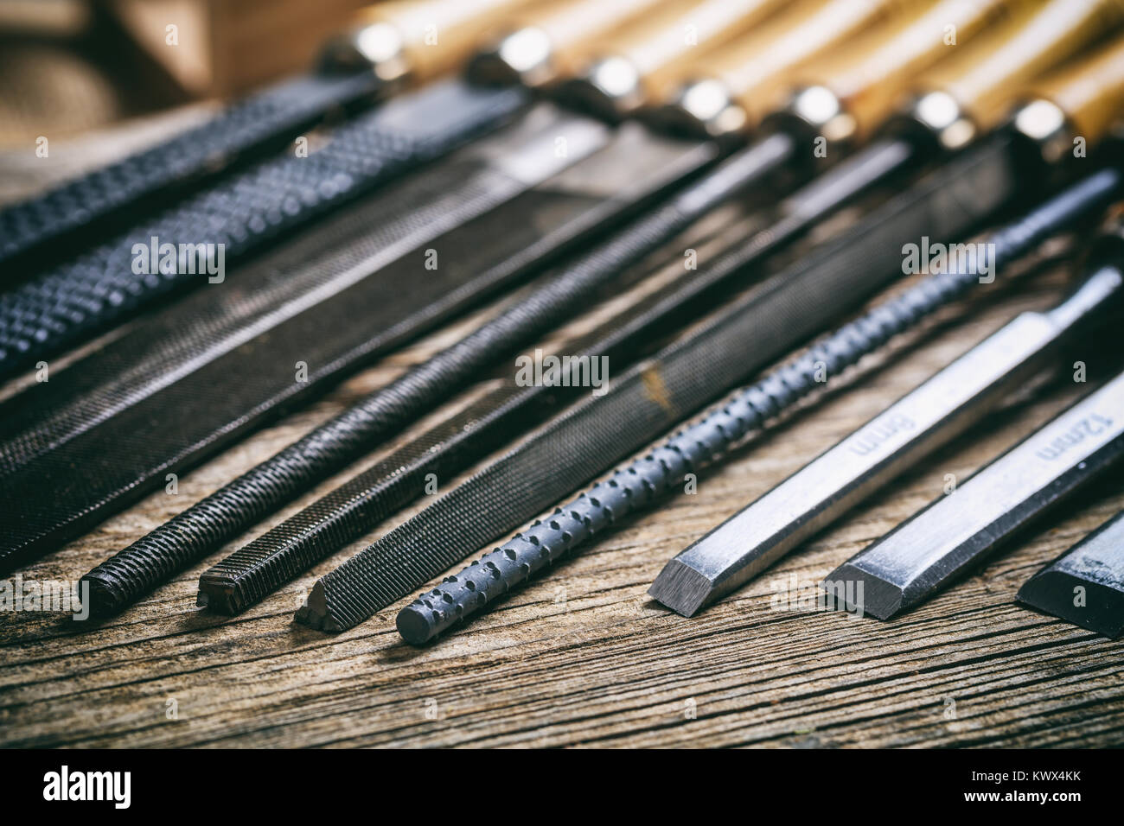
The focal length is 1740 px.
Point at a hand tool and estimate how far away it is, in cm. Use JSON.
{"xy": [651, 393], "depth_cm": 26.0}
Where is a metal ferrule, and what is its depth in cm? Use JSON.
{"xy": [369, 52], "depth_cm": 33.6}
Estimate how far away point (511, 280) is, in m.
0.294
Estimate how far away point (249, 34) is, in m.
0.419
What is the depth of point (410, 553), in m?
0.234
